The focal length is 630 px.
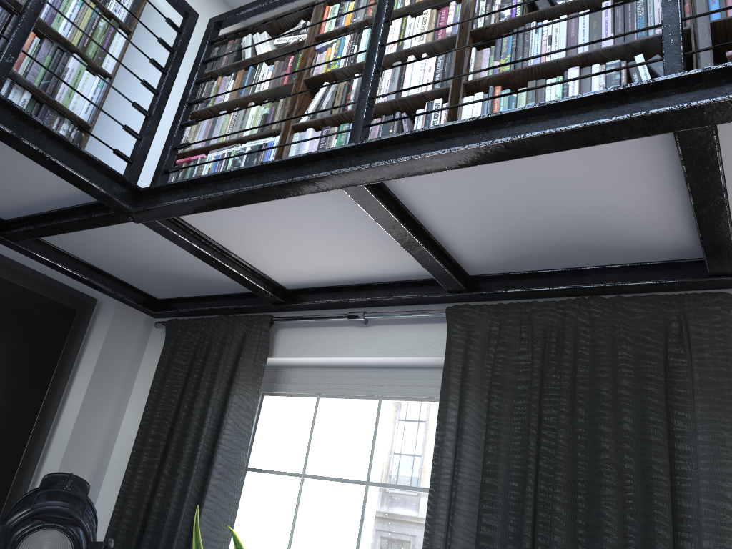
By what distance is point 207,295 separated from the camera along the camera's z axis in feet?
10.3

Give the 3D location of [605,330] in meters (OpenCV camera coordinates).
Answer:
(0.77, 0.26, 2.03)

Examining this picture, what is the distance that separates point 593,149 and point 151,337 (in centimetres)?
256

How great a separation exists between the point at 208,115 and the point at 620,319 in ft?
8.30

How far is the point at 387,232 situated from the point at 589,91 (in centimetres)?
95

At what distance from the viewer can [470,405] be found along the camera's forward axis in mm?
2146

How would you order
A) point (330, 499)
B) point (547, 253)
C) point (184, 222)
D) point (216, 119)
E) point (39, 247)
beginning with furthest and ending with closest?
1. point (216, 119)
2. point (39, 247)
3. point (330, 499)
4. point (184, 222)
5. point (547, 253)

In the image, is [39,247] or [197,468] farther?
[39,247]

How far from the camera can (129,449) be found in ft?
10.1

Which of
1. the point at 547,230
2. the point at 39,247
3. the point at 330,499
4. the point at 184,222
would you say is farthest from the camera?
the point at 39,247

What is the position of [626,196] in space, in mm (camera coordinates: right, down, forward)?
(730, -146, 1775)

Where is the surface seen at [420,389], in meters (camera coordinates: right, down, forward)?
(0.22, 0.56, 2.54)

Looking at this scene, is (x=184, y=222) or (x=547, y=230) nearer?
(x=547, y=230)

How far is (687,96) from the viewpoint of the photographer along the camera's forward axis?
1.35 metres

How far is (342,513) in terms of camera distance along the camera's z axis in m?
2.50

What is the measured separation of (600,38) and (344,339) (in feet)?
5.12

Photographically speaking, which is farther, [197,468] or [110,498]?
[110,498]

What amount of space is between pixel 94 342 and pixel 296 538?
56.2 inches

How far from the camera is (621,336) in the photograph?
2.02 metres

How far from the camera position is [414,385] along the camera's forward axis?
101 inches

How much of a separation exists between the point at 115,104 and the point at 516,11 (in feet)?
6.78

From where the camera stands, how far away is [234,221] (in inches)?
91.9

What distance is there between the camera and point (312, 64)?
326 centimetres
